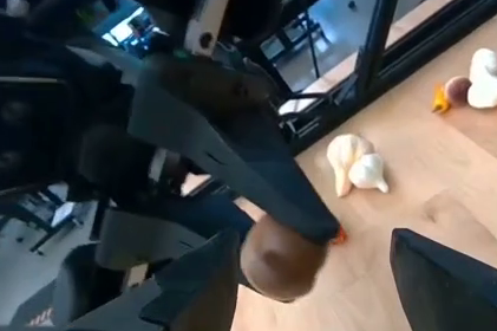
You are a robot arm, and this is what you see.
the depth at the white garlic-like bulb located at (366,173)? roughly 370 mm
60 mm of clearance, enough for the white garlic-like bulb located at (366,173)? yes
